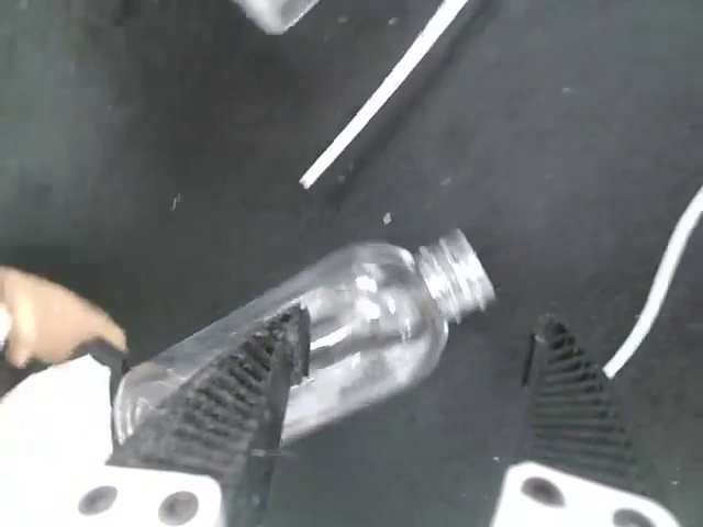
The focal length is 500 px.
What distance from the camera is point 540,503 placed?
0.241ft

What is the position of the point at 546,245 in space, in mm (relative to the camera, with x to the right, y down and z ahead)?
(60, -4, 150)

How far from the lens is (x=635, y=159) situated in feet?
0.46

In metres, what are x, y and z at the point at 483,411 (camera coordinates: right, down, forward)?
(0.048, 0.052, 0.172)

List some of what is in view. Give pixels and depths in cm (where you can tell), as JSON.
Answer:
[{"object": "bottle", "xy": [342, 334]}, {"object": "white tube", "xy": [383, 88], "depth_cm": 13.8}]

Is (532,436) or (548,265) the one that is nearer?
(532,436)

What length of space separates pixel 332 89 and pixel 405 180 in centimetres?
3.3

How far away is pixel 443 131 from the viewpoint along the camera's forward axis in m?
0.14

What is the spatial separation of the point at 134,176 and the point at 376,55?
8.1 cm

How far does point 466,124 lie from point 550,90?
0.02 metres

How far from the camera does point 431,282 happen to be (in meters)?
0.15

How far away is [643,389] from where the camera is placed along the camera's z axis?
16.3 centimetres

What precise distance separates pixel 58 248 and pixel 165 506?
0.12 metres

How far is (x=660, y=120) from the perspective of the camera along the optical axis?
13.5cm

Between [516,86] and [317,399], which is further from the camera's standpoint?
[317,399]

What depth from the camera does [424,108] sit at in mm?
139

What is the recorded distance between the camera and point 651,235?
0.479ft
